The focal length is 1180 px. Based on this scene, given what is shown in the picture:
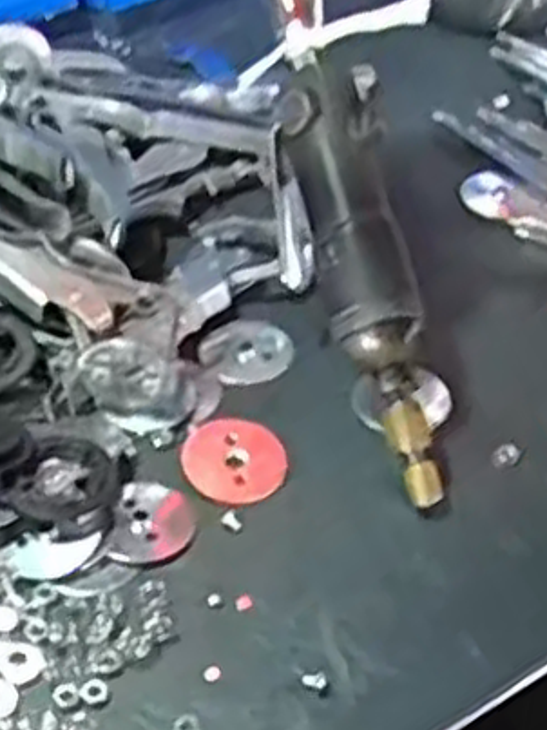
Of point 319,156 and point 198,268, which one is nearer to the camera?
point 319,156

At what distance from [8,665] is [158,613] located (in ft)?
0.204

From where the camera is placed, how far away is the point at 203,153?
683mm

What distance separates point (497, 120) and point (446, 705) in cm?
43.1

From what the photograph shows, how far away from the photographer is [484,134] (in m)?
0.752

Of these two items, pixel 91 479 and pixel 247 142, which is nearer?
pixel 91 479

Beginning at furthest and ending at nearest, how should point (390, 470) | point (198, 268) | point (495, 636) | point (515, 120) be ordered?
point (515, 120)
point (198, 268)
point (390, 470)
point (495, 636)

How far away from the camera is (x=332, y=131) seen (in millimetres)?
545

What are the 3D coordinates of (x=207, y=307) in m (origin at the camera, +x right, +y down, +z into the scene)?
(-0.032, -0.028, 0.586)

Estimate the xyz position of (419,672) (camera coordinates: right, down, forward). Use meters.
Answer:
(0.058, 0.121, 0.454)

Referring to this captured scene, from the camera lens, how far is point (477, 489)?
1.755ft

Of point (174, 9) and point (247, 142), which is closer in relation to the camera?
point (247, 142)

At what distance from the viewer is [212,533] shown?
50.2cm

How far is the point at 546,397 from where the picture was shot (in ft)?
1.880

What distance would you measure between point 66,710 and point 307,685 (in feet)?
0.305

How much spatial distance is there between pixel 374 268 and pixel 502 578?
14.7 cm

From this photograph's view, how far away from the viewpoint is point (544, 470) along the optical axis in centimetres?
54.1

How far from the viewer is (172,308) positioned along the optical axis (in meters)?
0.576

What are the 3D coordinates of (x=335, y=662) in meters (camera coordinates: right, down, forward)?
(0.025, 0.118, 0.460)

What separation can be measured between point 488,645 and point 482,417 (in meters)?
0.135

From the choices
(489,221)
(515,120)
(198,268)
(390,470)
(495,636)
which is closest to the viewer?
(495,636)

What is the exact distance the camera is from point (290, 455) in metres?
0.539

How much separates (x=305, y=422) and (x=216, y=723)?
165 millimetres
